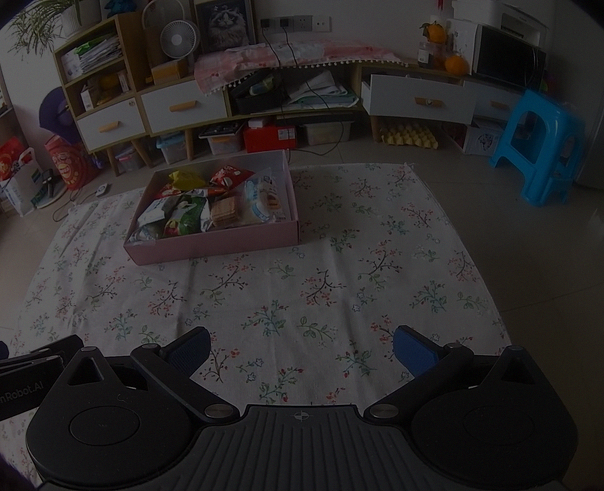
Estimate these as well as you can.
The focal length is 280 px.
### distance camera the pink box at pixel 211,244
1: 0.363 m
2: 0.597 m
1

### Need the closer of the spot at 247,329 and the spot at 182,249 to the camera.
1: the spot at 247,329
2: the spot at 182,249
1

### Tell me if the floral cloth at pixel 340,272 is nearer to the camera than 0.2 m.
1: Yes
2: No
2

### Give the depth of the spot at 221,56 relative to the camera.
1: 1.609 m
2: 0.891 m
2

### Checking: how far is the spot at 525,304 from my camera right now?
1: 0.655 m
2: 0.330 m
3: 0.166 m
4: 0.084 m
1

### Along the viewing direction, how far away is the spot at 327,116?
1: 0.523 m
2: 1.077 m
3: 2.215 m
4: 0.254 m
2

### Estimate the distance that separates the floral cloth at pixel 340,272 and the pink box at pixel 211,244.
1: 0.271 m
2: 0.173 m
2

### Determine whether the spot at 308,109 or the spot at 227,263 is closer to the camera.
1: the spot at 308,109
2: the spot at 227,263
2

